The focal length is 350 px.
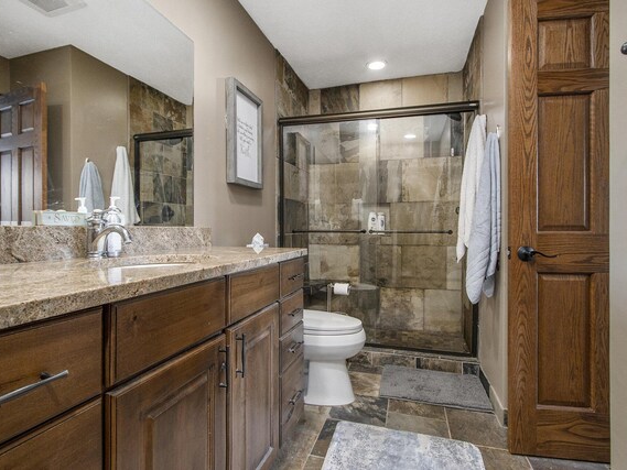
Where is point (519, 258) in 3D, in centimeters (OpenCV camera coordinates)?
(98, 11, 168)

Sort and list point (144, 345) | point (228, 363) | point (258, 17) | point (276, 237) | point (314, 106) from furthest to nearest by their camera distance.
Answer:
point (314, 106) → point (276, 237) → point (258, 17) → point (228, 363) → point (144, 345)

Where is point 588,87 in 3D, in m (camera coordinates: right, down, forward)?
(1.26, -0.68, 1.62)

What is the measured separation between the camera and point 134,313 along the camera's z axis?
0.72m

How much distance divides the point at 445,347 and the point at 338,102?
2.48 meters

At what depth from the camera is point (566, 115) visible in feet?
5.42

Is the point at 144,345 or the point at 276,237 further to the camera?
the point at 276,237

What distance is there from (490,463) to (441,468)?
0.82 ft

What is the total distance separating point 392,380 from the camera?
245 centimetres

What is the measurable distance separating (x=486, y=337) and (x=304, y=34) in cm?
248

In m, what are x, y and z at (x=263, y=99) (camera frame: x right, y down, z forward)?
(-0.37, -1.02, 2.63)

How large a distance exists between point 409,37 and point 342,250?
1.83 meters

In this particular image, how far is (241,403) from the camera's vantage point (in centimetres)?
115

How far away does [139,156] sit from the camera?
1462mm

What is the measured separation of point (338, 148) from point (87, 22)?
93.0 inches

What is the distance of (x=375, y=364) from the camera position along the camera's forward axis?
108 inches

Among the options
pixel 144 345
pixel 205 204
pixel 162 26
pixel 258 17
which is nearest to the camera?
pixel 144 345

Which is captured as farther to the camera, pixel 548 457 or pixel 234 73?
pixel 234 73

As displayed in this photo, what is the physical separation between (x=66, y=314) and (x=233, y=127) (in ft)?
5.62

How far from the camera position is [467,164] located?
2.27 m

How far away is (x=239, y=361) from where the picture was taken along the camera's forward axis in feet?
3.71

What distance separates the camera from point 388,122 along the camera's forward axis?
311cm
